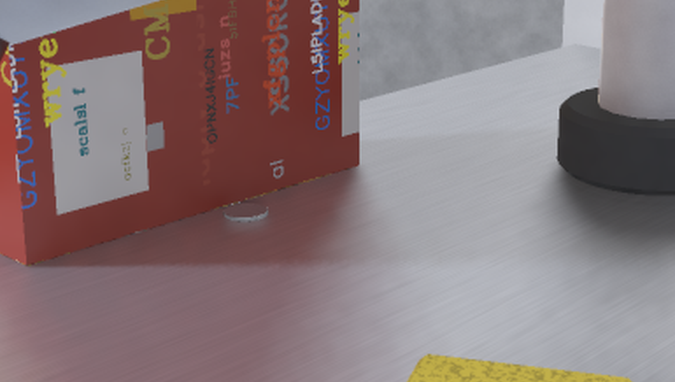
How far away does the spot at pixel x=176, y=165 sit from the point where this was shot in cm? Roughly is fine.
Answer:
60 centimeters.
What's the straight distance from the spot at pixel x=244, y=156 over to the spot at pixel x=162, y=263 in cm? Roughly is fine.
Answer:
9 centimeters.
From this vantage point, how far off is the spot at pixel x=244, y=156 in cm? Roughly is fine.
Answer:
63 centimeters.
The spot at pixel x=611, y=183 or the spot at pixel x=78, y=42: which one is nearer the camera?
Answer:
The spot at pixel x=78, y=42.
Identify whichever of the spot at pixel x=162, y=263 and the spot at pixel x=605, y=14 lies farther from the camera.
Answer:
The spot at pixel x=605, y=14.
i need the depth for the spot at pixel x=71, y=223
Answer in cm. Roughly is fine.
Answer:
57 centimeters.
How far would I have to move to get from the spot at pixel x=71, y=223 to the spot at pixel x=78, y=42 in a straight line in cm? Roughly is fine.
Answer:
8 centimeters.
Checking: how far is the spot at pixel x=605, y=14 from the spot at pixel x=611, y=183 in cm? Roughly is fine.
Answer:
9 centimeters.
